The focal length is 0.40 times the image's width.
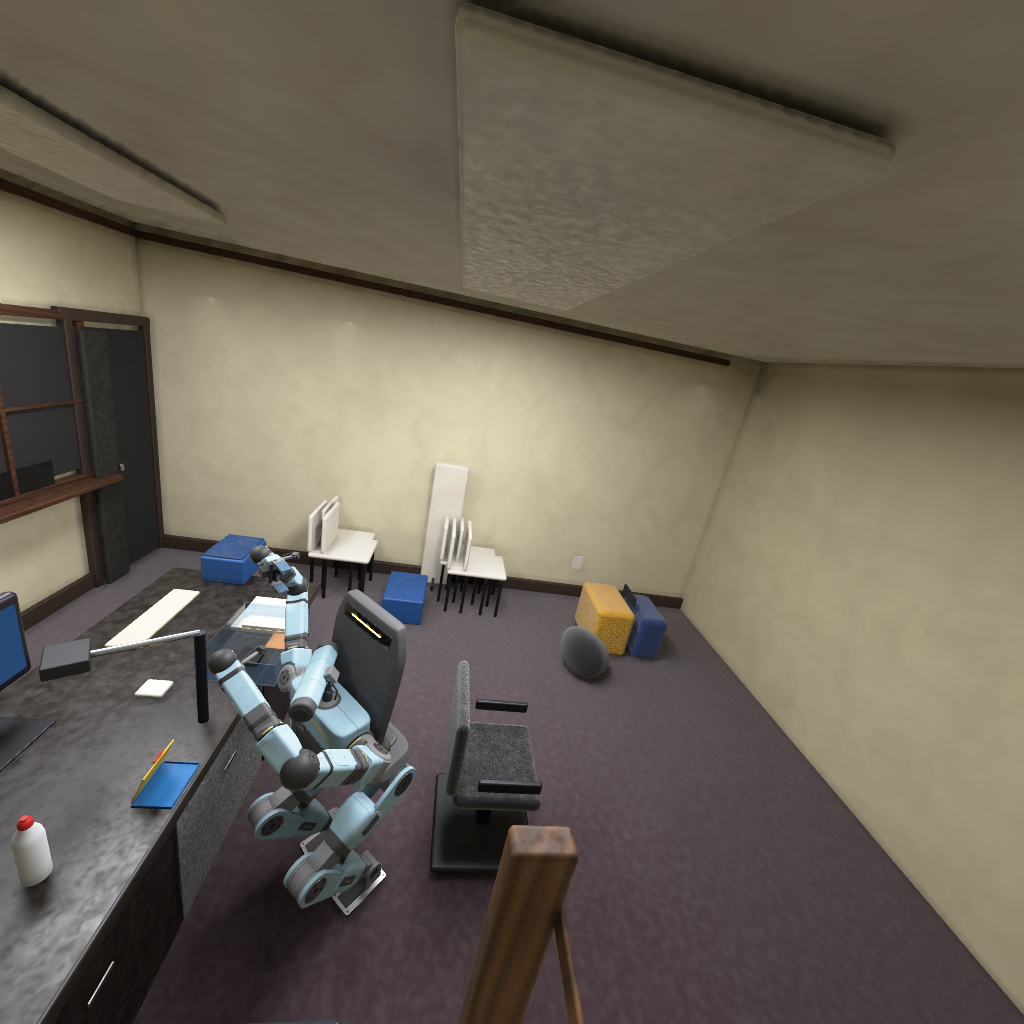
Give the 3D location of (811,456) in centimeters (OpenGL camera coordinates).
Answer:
(264.1, 48.9, -384.9)

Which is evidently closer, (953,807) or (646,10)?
(646,10)

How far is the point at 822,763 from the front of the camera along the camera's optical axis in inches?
131.15

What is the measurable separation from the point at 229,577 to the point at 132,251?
310.2 cm

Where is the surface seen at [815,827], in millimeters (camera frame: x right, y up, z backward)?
(2009, -2089, -2889)

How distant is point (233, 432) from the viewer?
4.31m

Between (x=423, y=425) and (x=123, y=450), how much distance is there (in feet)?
8.60

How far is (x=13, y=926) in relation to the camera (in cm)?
119.5

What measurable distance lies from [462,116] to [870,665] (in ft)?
12.84

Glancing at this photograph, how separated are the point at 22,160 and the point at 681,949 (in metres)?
5.25

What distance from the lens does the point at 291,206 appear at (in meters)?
2.16

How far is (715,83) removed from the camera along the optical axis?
76.1 cm

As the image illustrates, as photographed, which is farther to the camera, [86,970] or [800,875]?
[800,875]

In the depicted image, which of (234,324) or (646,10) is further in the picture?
(234,324)

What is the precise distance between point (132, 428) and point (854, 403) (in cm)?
617.7

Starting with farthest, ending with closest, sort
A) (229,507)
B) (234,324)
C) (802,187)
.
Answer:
1. (229,507)
2. (234,324)
3. (802,187)

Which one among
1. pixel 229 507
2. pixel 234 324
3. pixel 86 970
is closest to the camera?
pixel 86 970

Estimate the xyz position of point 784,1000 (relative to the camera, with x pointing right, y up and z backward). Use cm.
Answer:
(124.8, -223.7, -199.9)

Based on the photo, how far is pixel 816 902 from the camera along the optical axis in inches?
95.91

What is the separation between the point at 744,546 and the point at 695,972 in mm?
3436

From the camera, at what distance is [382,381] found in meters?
4.29

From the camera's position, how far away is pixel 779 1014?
1.95 metres

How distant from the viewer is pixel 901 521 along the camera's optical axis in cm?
301.7
